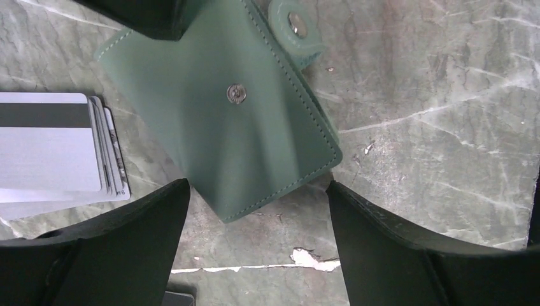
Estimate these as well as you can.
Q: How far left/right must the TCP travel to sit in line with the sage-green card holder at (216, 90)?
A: left by 17 mm
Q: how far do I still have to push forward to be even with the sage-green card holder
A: approximately 19 mm
